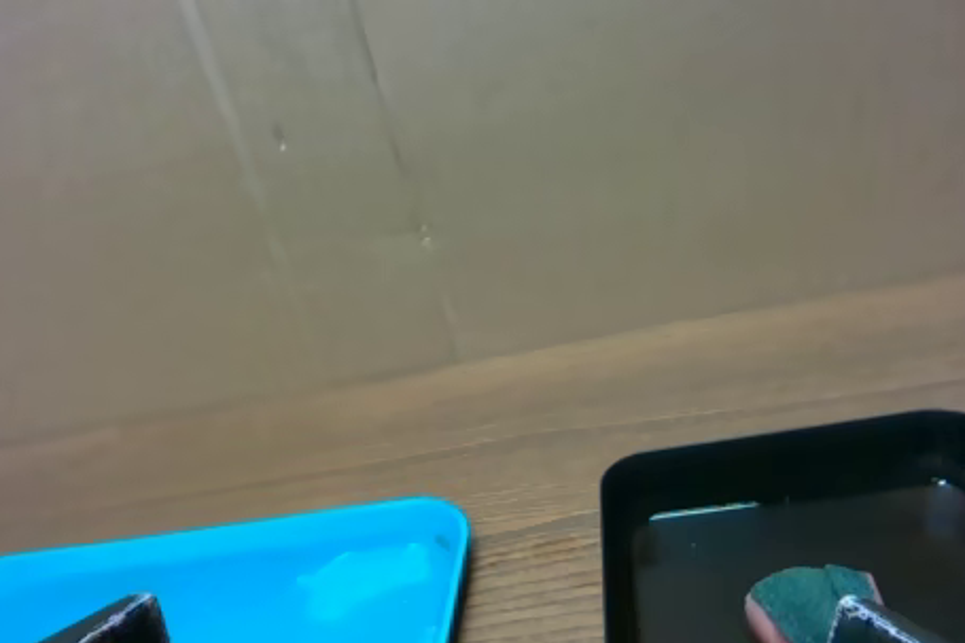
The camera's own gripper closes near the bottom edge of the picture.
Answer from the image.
how far sideways is the tray at column 908, row 497 from the tool tip
right 207 mm
Give the along-axis distance from the fingertip plane to the tray at column 908, row 497.
~218 mm
